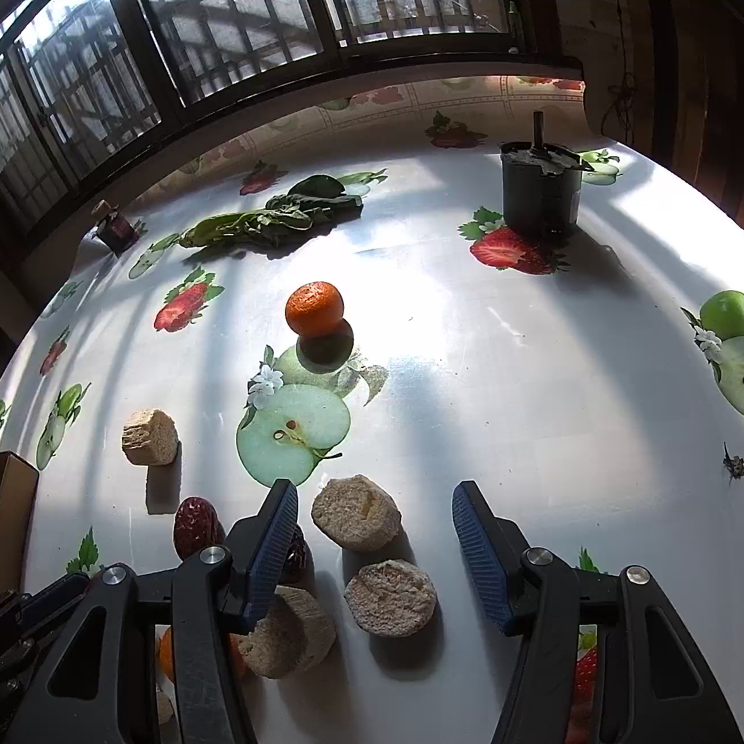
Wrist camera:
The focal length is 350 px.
Could you tell me the width of the round beige cake @ x=356, y=512, in cm?
Answer:
2.9
Which is farther out, the date @ x=197, y=526 or the round beige cake @ x=356, y=512?
Answer:
date
Length of the straight line joining the round beige cake @ x=356, y=512 and the black container @ x=541, y=189, in cm?
Answer:
21.2
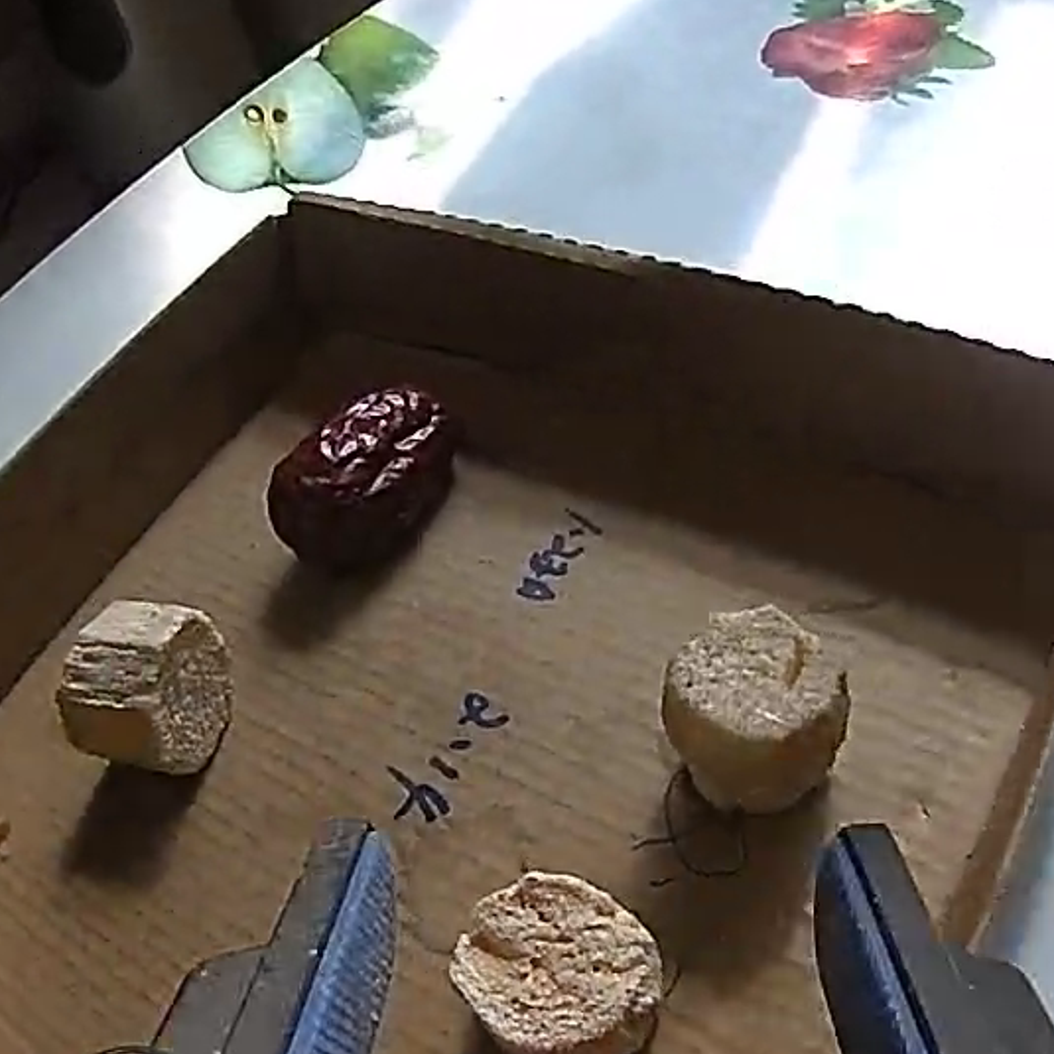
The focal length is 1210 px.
Could you tell me the width of the red date @ x=365, y=473, in cm?
Answer:
4.2
Which is farther out, the round chunk @ x=558, y=966 or the squarish chunk @ x=148, y=686?
Answer:
squarish chunk
Length of the straight line joining the red date @ x=365, y=473 and the round chunk @ x=558, y=966, in cm?
Answer:
10.7
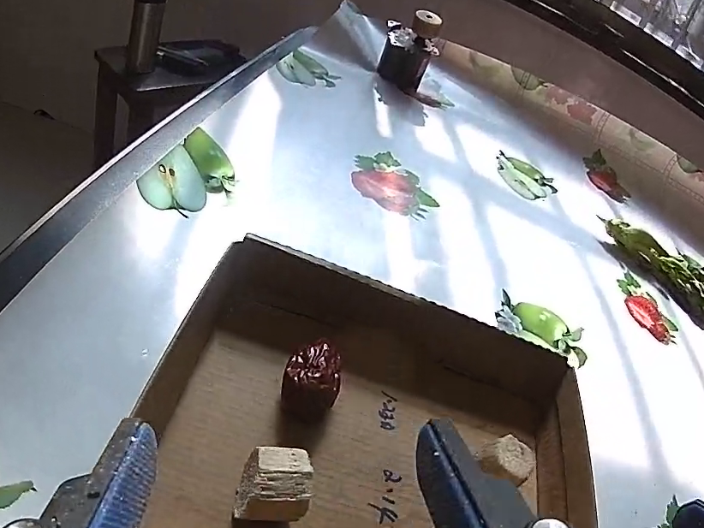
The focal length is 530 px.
Which is farther out, the squarish chunk @ x=275, y=485 or the red date @ x=312, y=378?
Answer:
red date
Length of the straight line joining the red date @ x=312, y=378 and the shallow cardboard tray @ x=376, y=287, in cm?
Answer:
6.4
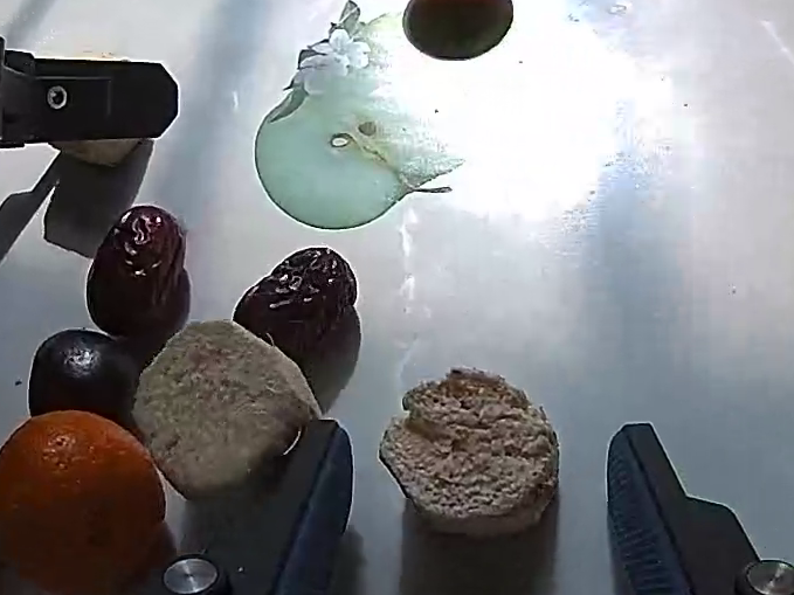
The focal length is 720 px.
Length of the straight line joining the dark round fruit @ x=83, y=375 and the round beige chunk @ x=471, y=465, in cm?
Answer:
8.1
